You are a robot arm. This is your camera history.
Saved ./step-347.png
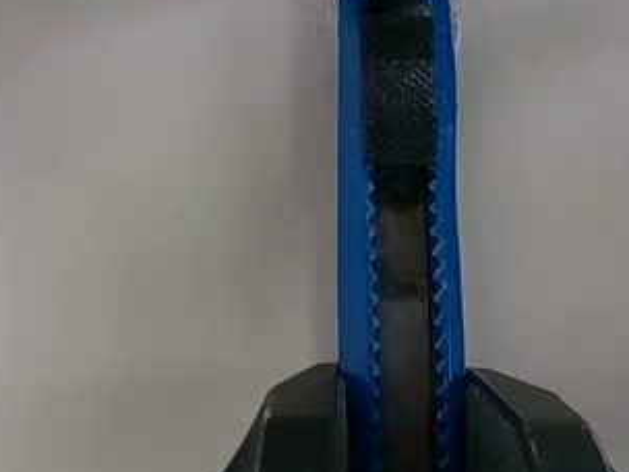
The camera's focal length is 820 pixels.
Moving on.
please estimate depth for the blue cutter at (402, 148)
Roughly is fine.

Along the camera's viewing axis, the blue cutter at (402, 148) is 10 centimeters out.

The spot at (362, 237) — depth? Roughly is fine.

Relative to the camera, the spot at (362, 237) sits at a depth of 10 centimeters.

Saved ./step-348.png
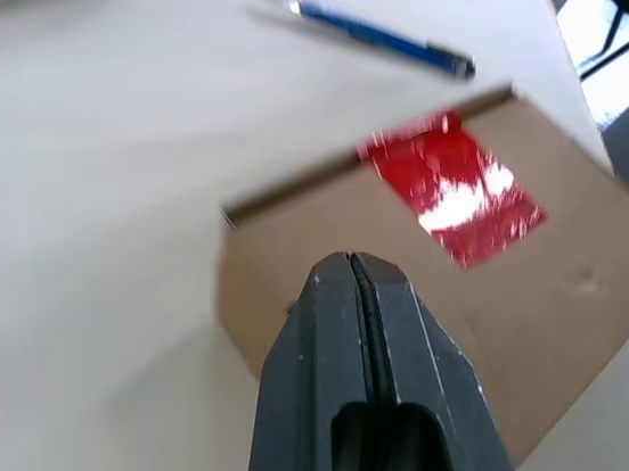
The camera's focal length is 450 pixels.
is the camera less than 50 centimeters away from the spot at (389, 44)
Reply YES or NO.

YES.

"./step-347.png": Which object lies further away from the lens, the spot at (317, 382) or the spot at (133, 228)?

Comparing how far the spot at (317, 382) and the spot at (133, 228) are from the camera, the farther is the spot at (133, 228).

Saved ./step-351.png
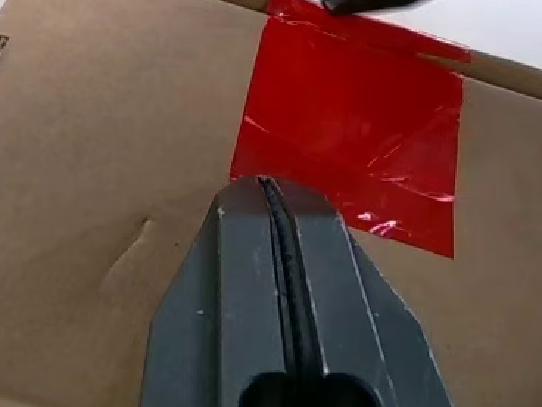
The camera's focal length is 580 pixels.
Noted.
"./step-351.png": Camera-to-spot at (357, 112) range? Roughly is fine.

The spot at (357, 112) is at a depth of 12 centimeters.

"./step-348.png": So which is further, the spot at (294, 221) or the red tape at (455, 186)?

Of the spot at (294, 221) and the red tape at (455, 186), the one farther from the camera is the red tape at (455, 186).

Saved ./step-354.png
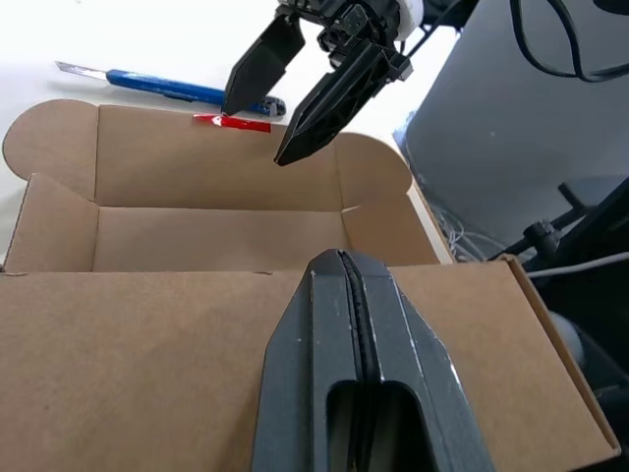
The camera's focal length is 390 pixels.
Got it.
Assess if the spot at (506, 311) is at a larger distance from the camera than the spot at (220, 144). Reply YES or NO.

NO.

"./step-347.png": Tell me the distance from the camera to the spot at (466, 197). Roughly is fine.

From the lens, the spot at (466, 197) is about 11 centimeters away.

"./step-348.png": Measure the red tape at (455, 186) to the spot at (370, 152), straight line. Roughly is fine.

The real-world distance between the red tape at (455, 186) and the spot at (370, 152) is approximately 3 centimeters.

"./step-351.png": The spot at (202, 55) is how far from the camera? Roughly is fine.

The spot at (202, 55) lies at roughly 12 centimeters from the camera.

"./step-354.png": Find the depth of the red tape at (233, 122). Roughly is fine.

From where the picture was taken, the red tape at (233, 122) is about 24 centimeters away.

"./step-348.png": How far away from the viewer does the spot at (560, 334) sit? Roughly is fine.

The spot at (560, 334) has a depth from the camera of 12 centimeters.

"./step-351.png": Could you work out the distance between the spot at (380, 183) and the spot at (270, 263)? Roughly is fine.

In the real scene, the spot at (380, 183) and the spot at (270, 263) are separated by 5 centimeters, point to point.

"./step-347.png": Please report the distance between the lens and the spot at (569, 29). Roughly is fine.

The spot at (569, 29) lies at roughly 12 centimeters from the camera.

